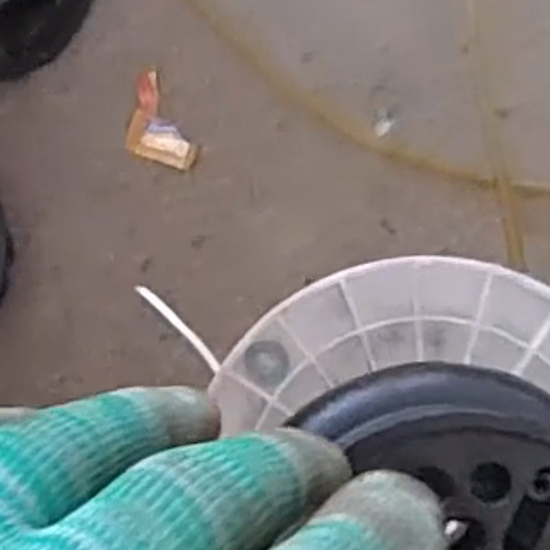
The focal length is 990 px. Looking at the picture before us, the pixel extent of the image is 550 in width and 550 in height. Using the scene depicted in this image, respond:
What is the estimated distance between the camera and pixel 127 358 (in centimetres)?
61.7

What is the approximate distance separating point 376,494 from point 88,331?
1.527 feet

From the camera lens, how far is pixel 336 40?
609 mm

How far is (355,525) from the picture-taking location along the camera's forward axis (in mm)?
162

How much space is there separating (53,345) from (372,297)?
0.926ft

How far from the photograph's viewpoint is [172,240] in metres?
0.62

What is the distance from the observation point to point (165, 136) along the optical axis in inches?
24.20

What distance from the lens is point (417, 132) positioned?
613 mm

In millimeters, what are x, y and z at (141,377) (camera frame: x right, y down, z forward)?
(-84, 64, 616)

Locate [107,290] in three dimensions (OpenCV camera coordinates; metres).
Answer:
(-0.107, 0.010, 0.621)

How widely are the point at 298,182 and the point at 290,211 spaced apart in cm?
1.9

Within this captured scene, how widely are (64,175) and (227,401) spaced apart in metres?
0.27

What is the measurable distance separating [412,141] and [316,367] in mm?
257

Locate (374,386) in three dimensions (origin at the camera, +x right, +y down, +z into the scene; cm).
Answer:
(3.5, 4.0, 35.9)

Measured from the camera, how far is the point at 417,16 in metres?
0.61

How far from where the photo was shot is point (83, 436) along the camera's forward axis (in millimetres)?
172

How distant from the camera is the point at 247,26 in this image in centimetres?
60.9
